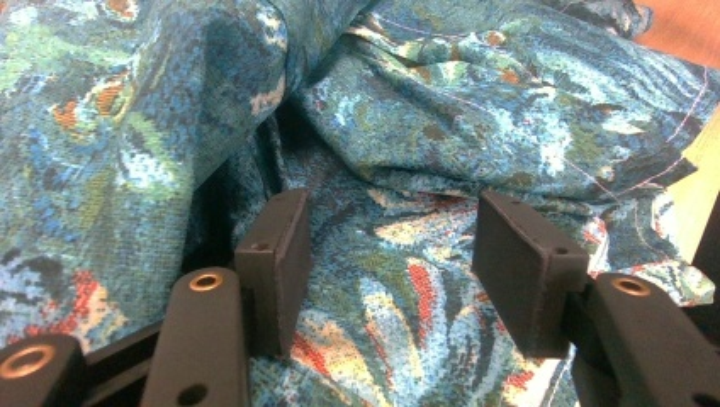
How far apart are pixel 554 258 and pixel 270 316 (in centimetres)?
5.3

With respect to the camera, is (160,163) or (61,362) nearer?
(61,362)

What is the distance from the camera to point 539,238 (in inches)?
2.81

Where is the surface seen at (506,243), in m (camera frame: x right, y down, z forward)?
(0.032, 0.009, 0.080)

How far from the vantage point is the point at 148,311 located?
75 mm

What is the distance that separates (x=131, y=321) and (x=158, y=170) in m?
0.03

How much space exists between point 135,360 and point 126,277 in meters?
0.02

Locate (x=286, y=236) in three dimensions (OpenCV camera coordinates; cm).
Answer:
(-1.4, 0.7, 7.4)

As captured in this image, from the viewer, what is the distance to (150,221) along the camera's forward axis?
7.5cm

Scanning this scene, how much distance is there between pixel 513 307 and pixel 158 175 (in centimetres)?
7.9

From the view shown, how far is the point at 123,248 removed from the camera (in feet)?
0.25

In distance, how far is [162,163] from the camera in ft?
0.25

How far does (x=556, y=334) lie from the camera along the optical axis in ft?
0.23

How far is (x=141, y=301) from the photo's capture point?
7.5cm

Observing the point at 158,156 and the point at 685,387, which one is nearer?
the point at 685,387

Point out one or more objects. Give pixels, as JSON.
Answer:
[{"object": "fabric", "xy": [442, 128]}]

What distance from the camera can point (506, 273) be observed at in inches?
3.14

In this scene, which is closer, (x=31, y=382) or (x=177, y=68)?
(x=31, y=382)
